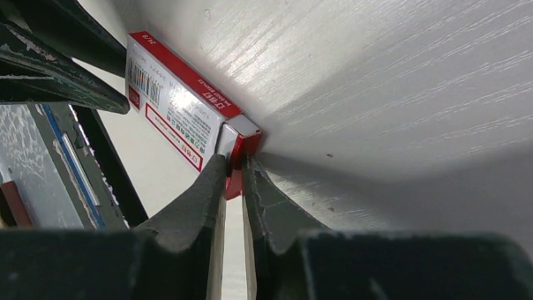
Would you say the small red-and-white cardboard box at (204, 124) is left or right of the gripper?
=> left
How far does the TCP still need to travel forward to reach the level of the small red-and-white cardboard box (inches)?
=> 0.5 in
